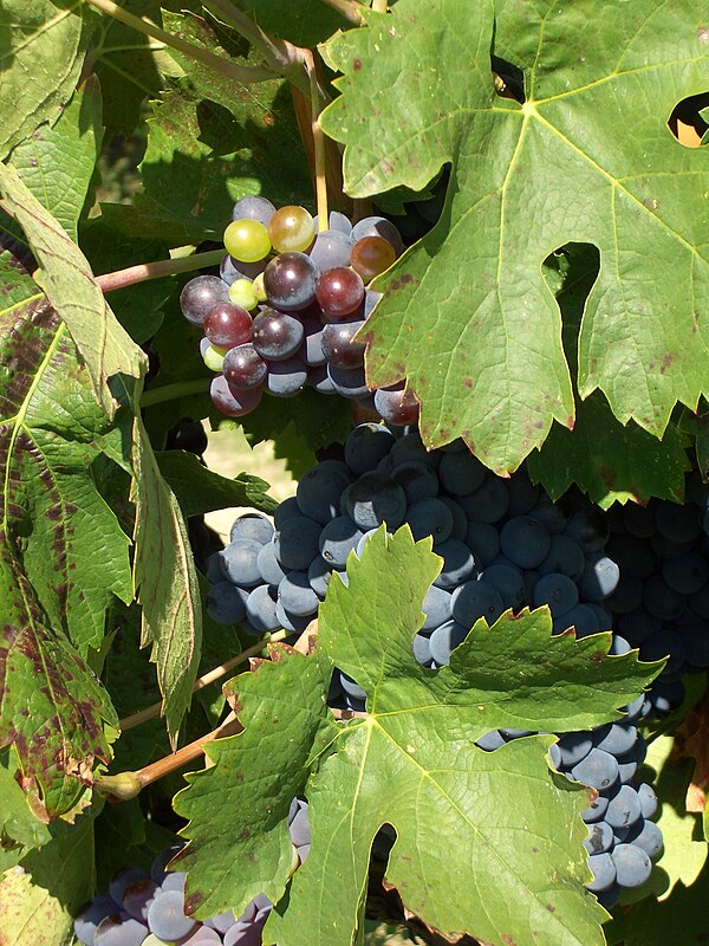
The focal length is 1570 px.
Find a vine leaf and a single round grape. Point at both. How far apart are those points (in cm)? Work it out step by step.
Vine leaf: pixel (164, 582), depth: about 42.5 cm
Single round grape: pixel (291, 282), depth: about 43.0 cm
Offset in the image plane: about 8.9 cm
Depth offset = 43.0 - 42.5 = 0.5 cm
Distance = sqrt(offset in the image plane^2 + depth offset^2) = sqrt(8.9^2 + 0.5^2) = 8.9 cm
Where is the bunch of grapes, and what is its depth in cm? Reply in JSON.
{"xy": [291, 305], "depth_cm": 43.2}
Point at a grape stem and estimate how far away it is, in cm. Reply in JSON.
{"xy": [317, 142], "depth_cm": 44.5}
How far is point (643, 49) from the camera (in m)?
0.419
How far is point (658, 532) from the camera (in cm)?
50.9
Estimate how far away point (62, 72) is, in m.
0.474
